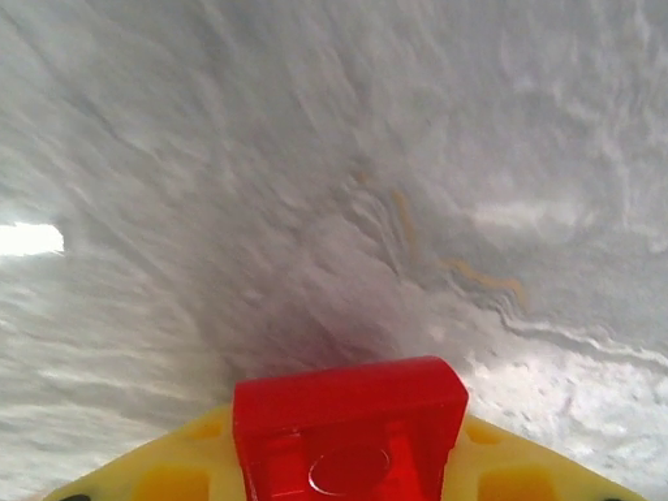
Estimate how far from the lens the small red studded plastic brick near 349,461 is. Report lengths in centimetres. 7.1 centimetres
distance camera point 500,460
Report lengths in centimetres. 7.1 centimetres
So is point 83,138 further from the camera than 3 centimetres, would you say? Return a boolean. true
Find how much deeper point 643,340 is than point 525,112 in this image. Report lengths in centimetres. 3.3 centimetres
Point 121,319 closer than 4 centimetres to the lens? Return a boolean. false
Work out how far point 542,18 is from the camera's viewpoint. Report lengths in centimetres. 7.5 centimetres
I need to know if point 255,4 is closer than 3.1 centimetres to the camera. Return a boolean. false
